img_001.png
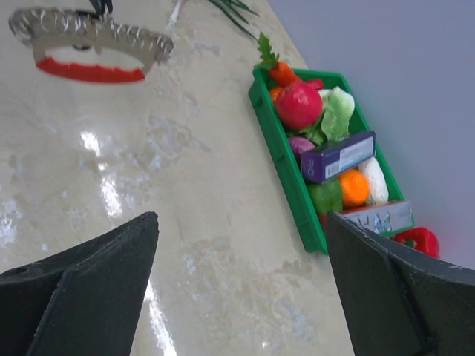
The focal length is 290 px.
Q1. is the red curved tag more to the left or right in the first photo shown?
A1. Left.

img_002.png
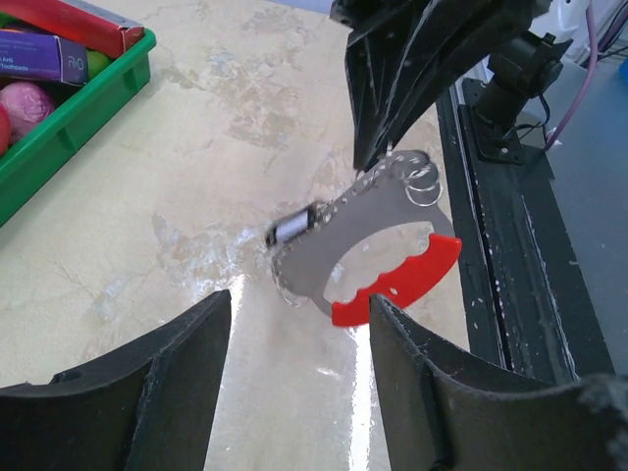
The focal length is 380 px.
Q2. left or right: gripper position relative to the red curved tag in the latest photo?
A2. Left.

